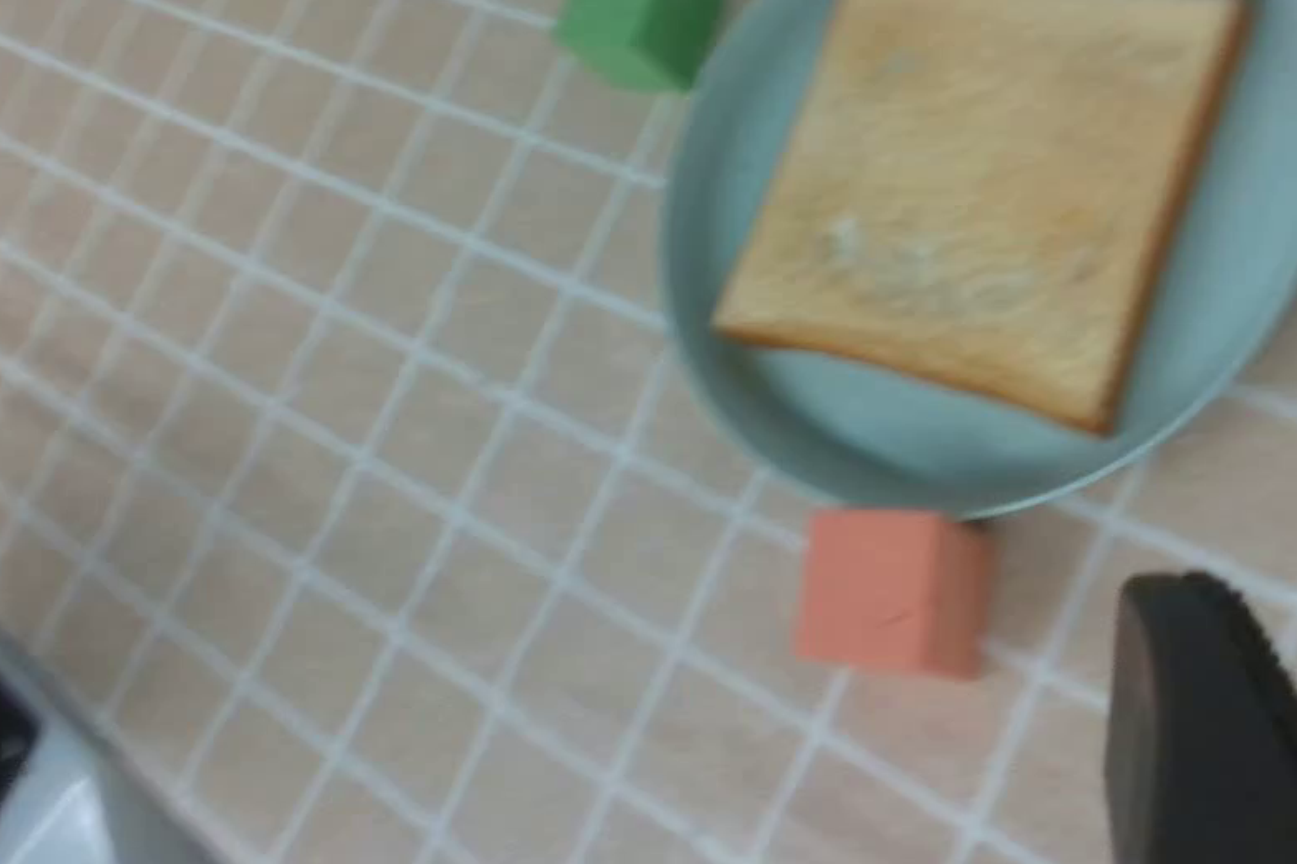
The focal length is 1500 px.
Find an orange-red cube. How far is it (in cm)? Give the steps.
Pixel: (892, 588)
Opposite edges: (803, 580), (990, 604)
Size in the image = sqrt((990 - 803)^2 + (604 - 580)^2) = 189 px
Real size: about 4.7 cm
Distance from the camera = focal length * real size / size in the image = 1500 * 4.7 / 189 = 37.3 cm
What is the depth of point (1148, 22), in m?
0.386
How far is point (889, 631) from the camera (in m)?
0.357
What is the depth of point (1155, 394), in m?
0.369
